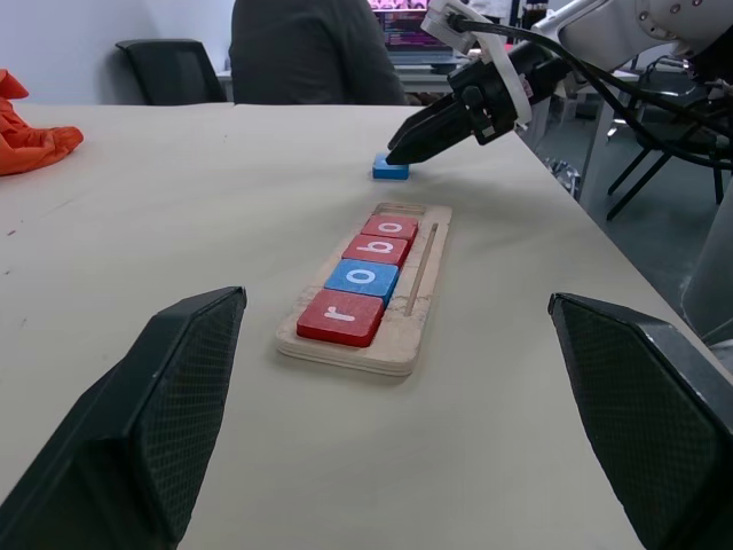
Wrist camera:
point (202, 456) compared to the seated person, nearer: Point (202, 456).
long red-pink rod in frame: No.
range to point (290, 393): 16 centimeters.
